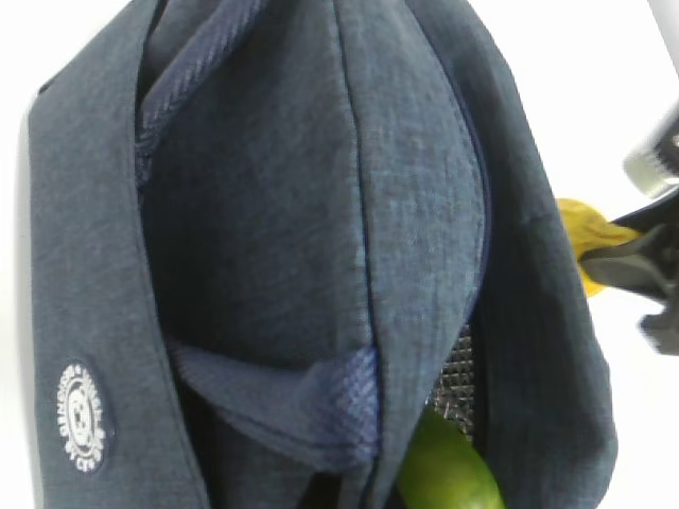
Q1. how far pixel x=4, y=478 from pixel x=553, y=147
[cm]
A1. Best guess: 50.6 cm.

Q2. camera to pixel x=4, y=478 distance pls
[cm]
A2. 24.6 cm, roughly.

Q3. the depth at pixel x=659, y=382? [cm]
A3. I'd estimate 48.2 cm.

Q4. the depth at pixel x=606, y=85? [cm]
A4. 60.8 cm, roughly.

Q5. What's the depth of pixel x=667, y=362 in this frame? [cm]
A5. Maybe 49.8 cm.

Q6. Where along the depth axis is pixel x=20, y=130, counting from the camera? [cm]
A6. It's about 29.5 cm away.

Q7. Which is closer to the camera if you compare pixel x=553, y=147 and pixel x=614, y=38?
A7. Pixel x=553, y=147, I think.

